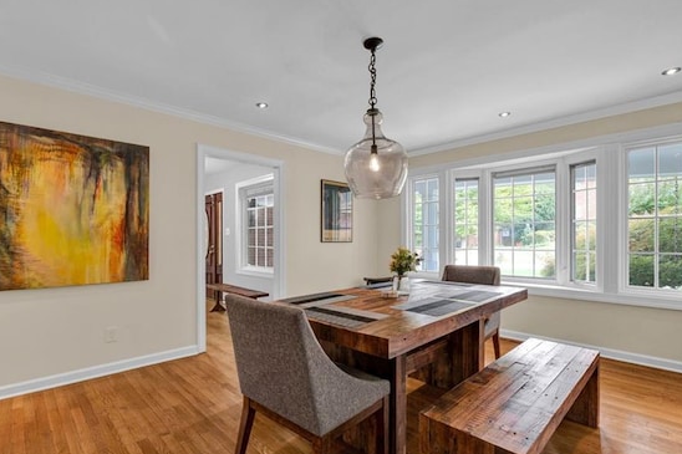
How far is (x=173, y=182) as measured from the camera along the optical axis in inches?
126

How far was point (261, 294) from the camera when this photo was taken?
437cm

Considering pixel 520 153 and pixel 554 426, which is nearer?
pixel 554 426

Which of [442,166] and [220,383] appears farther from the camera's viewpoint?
[442,166]

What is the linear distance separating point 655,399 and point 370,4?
3.25 meters

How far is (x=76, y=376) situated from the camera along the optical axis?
102 inches

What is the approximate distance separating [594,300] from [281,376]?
132 inches

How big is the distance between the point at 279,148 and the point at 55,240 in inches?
92.8

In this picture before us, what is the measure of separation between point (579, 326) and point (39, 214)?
4.86 metres

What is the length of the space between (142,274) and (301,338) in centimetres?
230

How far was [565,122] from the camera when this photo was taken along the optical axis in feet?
11.8

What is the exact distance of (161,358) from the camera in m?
3.05

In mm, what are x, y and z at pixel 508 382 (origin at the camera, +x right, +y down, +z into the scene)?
(860, 806, 1766)

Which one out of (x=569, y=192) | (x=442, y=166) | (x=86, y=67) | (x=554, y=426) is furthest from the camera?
(x=442, y=166)

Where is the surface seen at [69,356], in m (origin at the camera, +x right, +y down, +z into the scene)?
(-2.16, 1.03, 2.58)

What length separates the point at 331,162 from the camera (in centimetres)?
470

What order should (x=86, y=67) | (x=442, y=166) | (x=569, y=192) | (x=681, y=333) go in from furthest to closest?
1. (x=442, y=166)
2. (x=569, y=192)
3. (x=681, y=333)
4. (x=86, y=67)

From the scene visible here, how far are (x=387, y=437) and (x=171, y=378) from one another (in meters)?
1.94

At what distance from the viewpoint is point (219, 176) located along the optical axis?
6361mm

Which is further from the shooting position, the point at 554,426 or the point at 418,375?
the point at 418,375

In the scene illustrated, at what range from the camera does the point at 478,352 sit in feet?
7.85

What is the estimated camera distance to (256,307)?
4.63 ft

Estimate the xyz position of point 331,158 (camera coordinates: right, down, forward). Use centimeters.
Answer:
(-14, -93, 470)
